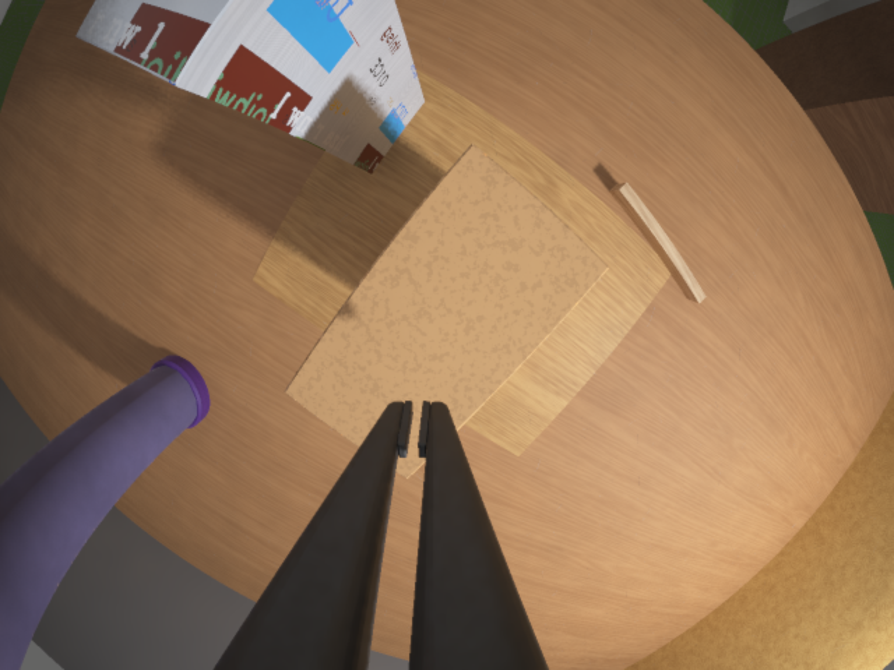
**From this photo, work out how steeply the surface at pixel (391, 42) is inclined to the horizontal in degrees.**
90°

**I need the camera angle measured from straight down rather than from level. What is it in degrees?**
18°

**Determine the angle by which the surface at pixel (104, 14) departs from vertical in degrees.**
90°

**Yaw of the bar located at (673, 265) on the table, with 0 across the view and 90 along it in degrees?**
44°

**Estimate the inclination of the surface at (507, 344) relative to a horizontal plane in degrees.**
0°

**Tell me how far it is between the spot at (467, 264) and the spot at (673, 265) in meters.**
0.263 metres

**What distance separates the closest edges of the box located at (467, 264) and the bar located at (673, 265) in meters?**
0.095 metres

